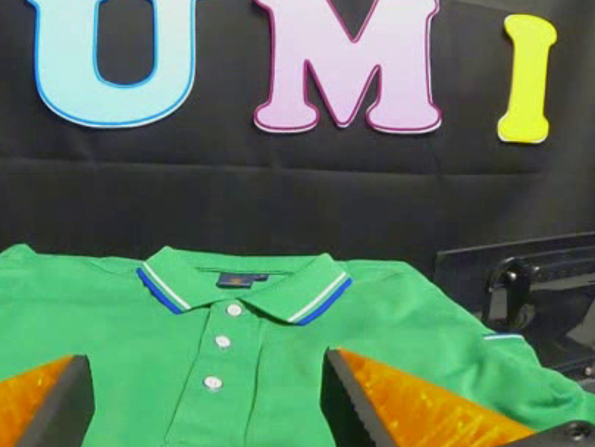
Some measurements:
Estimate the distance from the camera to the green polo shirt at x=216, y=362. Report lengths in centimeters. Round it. about 24 centimetres
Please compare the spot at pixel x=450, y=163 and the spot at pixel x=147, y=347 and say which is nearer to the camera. the spot at pixel x=147, y=347
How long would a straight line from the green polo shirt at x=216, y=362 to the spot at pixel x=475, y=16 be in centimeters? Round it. about 94 centimetres
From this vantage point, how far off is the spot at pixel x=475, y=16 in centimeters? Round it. about 87 centimetres
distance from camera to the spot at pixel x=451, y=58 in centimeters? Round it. about 88 centimetres
